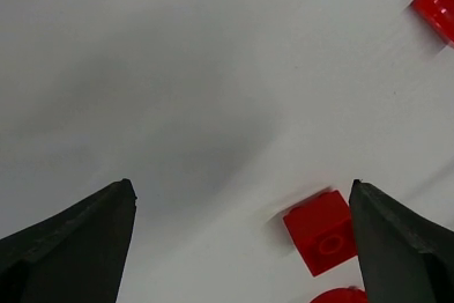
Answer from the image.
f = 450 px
The scene depth at the small square red lego at (319, 226) is 22 centimetres.
For alignment with the small square red lego at (319, 226), the direction of travel is right.
